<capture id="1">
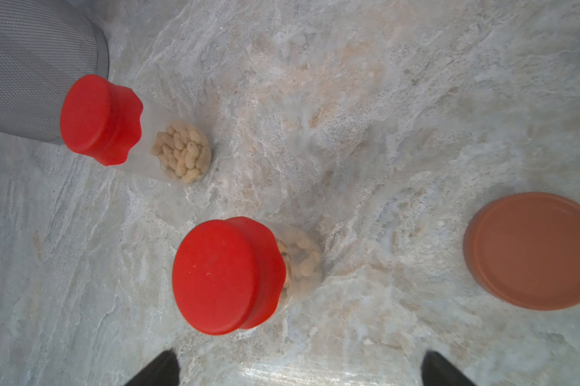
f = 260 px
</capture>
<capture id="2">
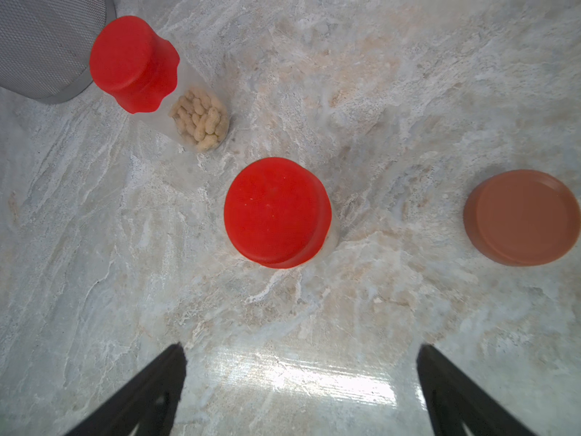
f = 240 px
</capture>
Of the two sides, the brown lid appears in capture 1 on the right.
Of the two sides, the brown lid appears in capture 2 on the right.
